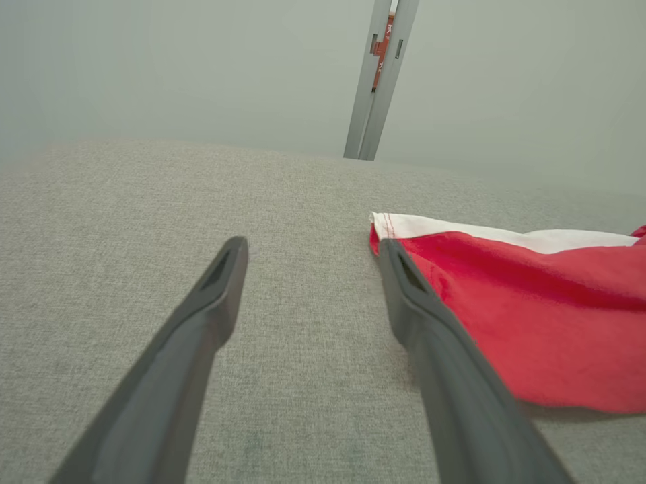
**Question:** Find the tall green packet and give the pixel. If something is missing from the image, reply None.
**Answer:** None

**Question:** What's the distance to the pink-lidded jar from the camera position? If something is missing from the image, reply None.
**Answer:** None

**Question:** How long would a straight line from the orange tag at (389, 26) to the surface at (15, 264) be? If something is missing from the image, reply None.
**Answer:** 27.0in

